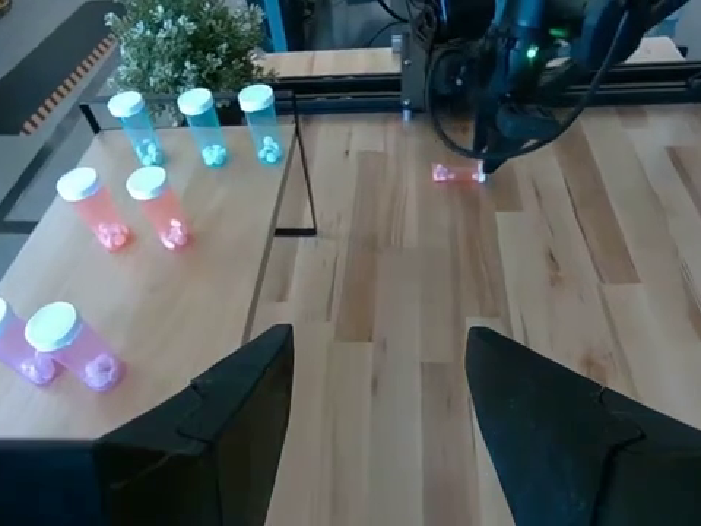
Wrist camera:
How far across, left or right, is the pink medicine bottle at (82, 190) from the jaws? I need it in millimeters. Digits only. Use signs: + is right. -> -187
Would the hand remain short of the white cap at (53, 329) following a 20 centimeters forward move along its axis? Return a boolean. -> false
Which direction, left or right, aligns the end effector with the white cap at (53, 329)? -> left
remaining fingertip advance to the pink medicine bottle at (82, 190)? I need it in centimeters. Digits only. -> 21.6
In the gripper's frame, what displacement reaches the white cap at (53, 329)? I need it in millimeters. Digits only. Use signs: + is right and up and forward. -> -161, -57, 118
